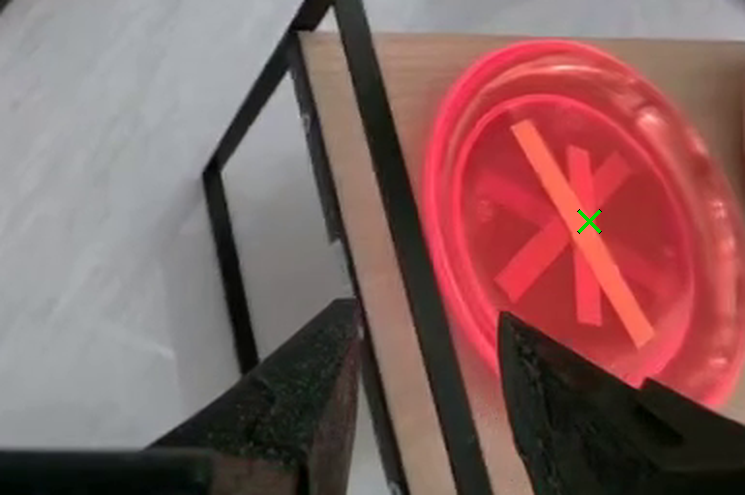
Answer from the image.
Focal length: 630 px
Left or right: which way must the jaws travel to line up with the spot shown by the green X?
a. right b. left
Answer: a. right
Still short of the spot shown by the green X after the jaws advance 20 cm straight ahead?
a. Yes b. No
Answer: b. No
